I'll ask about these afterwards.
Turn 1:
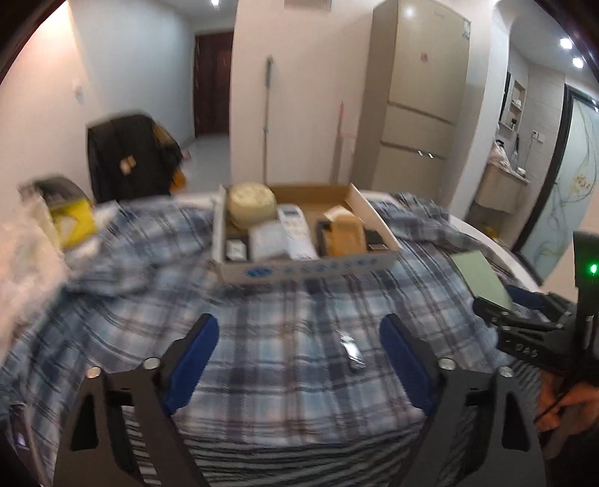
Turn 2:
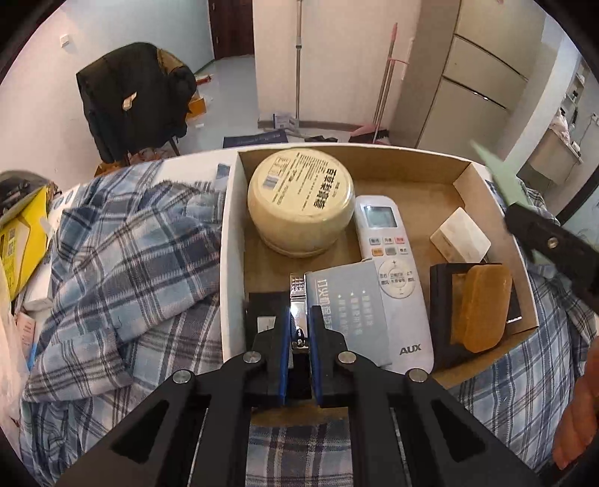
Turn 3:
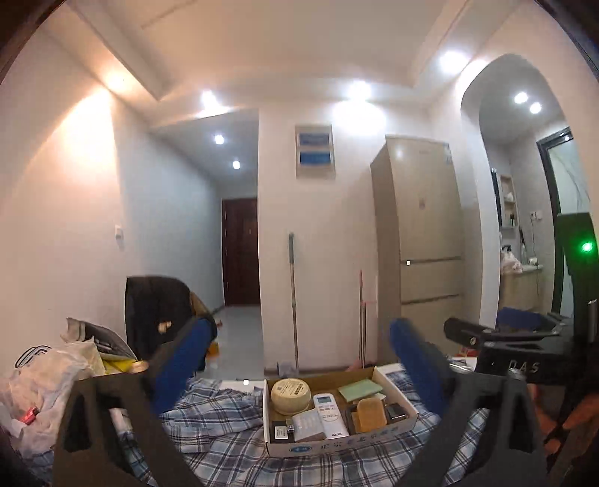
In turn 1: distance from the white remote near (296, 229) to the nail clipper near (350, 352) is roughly 19.1 centimetres
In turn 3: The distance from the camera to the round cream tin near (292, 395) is 34.5 centimetres.
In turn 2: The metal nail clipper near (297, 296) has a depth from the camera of 13.5 centimetres.
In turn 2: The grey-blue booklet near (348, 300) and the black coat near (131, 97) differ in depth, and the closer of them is the grey-blue booklet.
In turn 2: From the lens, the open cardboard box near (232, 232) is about 13.7 centimetres away.
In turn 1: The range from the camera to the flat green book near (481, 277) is 20.3 centimetres.
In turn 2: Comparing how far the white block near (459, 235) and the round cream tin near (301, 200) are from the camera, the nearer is the round cream tin.
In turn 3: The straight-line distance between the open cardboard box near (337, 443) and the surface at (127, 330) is 152.2 centimetres.
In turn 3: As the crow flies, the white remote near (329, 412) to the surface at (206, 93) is 228.8 centimetres.
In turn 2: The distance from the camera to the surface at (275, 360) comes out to 7.9 centimetres.
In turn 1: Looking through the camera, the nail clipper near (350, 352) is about 21.5 centimetres away.
